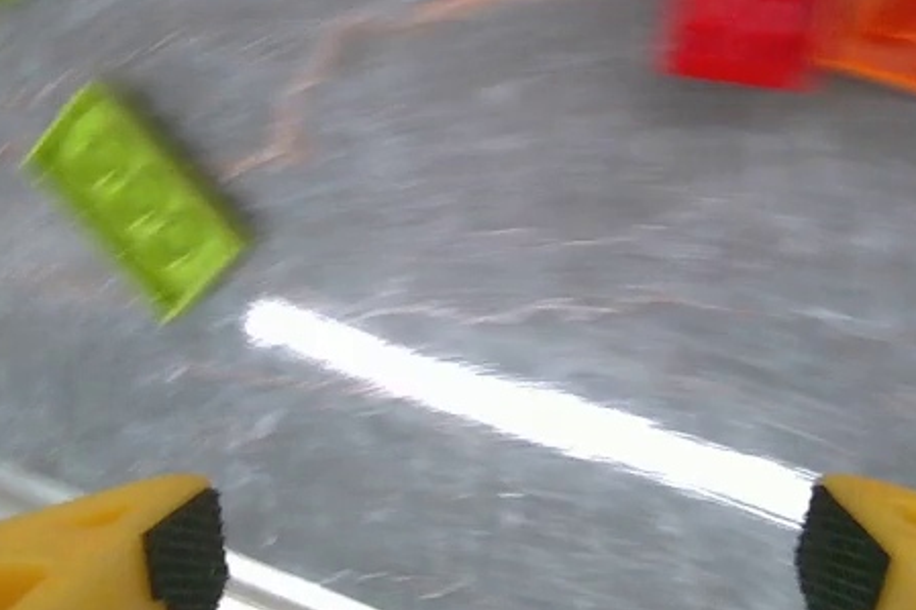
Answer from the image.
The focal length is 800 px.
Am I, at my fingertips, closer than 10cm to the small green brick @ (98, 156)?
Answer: no
